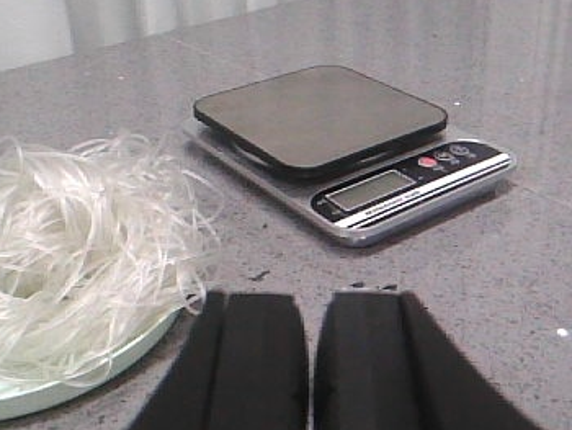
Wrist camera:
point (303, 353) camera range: 4.0 inches
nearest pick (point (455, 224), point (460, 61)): point (455, 224)
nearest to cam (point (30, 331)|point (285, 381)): point (285, 381)
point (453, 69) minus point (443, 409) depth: 24.7 inches
